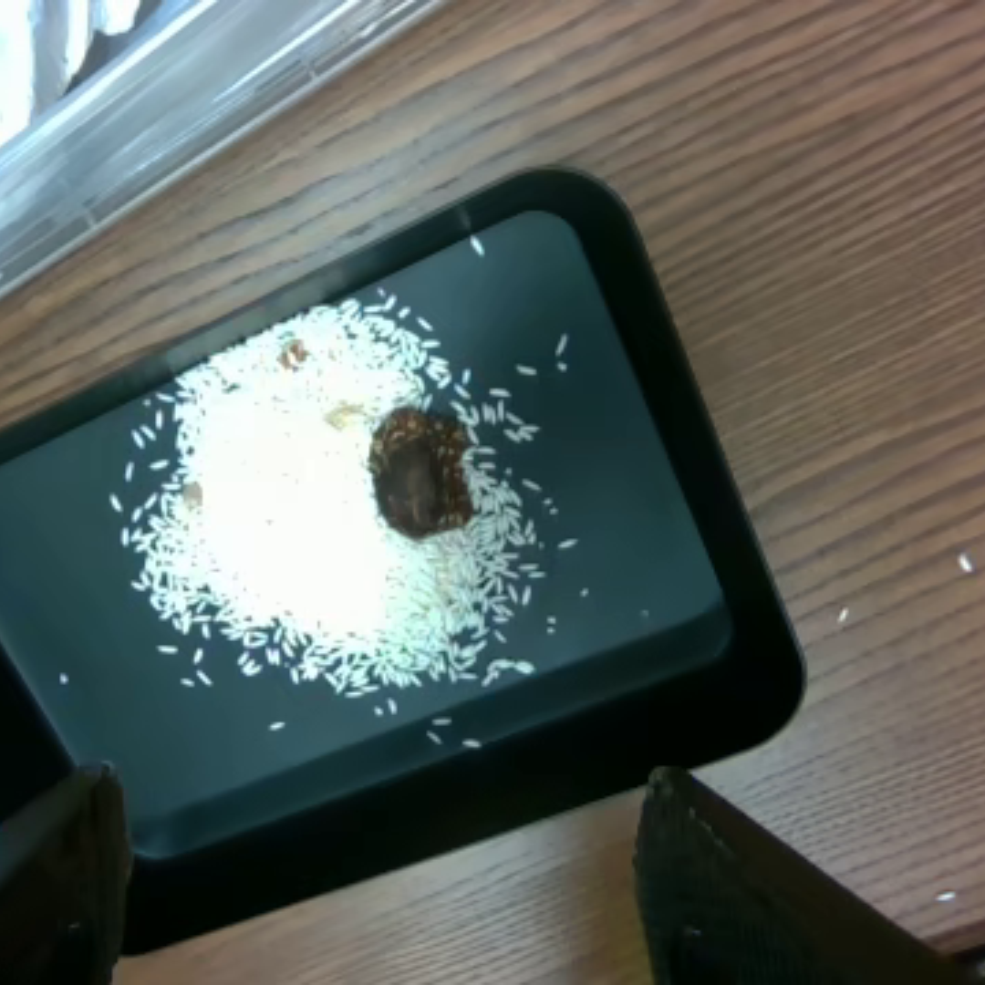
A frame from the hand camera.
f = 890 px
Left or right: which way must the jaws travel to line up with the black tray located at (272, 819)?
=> left
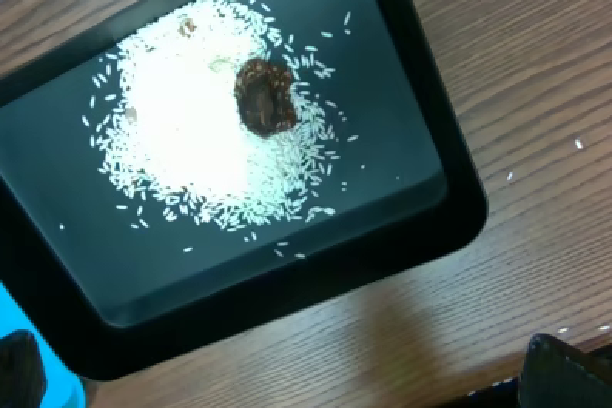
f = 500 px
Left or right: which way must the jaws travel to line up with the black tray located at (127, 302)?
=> left
